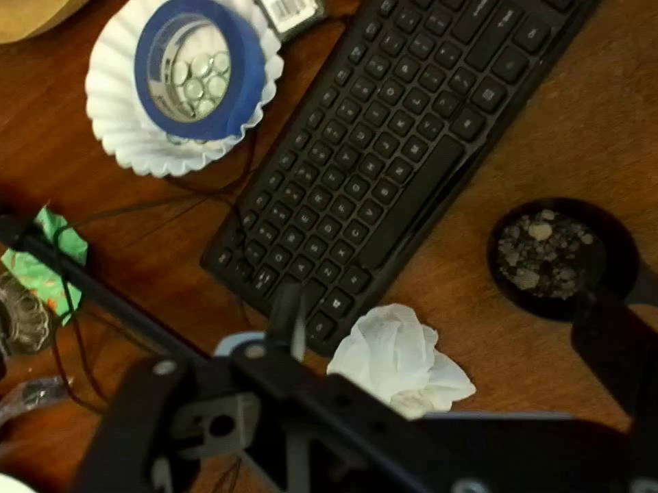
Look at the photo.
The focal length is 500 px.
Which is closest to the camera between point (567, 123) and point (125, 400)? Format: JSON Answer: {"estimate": "point (125, 400)"}
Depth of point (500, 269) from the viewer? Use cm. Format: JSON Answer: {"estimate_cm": 34.4}
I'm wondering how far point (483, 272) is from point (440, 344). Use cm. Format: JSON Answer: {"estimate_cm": 6.4}
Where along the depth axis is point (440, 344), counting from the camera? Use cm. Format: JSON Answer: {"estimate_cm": 38.2}
